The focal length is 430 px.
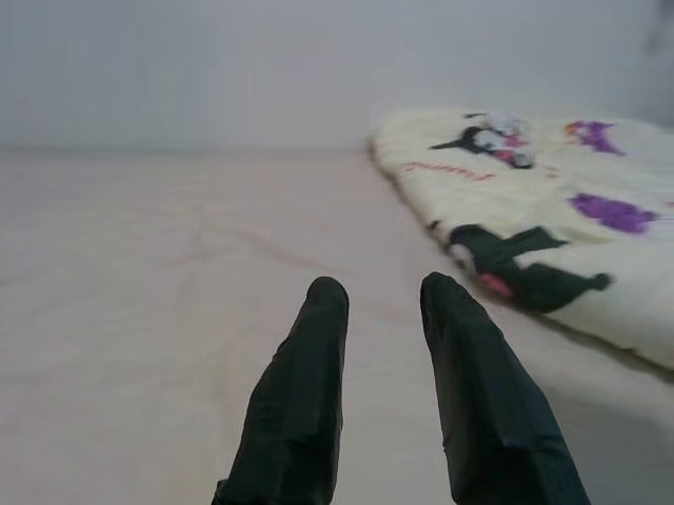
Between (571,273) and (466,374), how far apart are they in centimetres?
40.2

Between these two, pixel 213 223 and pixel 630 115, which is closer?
pixel 213 223

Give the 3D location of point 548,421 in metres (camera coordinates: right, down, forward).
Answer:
(0.031, 0.025, 0.063)

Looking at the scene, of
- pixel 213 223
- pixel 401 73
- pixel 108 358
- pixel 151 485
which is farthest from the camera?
pixel 401 73

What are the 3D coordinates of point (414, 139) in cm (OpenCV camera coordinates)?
(14.0, -21.1, 80.0)

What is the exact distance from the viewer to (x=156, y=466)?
0.302m

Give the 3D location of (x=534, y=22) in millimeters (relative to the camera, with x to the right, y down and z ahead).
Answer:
(380, -448, 825)

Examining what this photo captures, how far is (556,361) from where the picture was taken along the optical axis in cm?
40.4

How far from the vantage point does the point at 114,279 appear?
488mm

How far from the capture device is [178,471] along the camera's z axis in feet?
0.986

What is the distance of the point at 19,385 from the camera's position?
13.97 inches

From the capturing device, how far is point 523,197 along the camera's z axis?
600 millimetres

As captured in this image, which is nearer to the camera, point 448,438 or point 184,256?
point 448,438

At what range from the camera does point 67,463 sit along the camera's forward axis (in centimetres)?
30.1

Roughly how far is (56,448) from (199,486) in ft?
0.368

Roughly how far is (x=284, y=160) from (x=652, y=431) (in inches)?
27.15

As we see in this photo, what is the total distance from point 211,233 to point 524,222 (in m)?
0.406

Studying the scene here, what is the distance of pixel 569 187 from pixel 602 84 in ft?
1.344

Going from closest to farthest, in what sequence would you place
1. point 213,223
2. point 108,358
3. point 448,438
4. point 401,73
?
point 448,438, point 108,358, point 213,223, point 401,73

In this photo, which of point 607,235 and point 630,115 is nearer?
point 607,235

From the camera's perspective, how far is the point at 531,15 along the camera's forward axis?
0.820m

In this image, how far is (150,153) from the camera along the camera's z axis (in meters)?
0.837

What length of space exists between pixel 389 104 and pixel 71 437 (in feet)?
2.476
